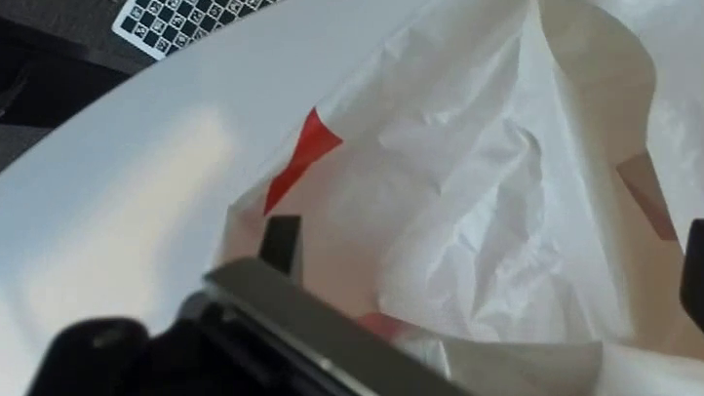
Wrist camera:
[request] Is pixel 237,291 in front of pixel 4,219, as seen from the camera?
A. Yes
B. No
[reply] A. Yes
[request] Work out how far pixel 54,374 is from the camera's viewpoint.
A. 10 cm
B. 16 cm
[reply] A. 10 cm
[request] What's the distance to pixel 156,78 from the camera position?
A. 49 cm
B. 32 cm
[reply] B. 32 cm
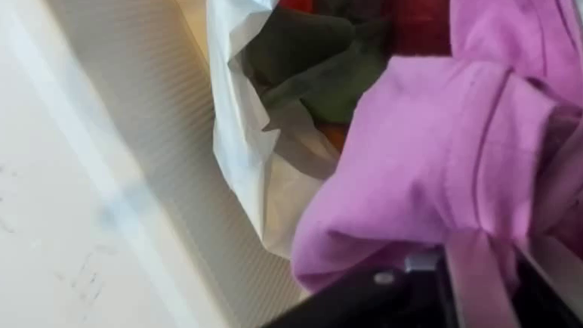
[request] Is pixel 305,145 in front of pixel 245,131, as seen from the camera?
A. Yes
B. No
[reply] B. No
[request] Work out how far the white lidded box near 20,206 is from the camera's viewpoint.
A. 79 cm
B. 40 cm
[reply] B. 40 cm
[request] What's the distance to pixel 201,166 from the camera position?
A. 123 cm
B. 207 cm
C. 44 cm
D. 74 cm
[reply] C. 44 cm
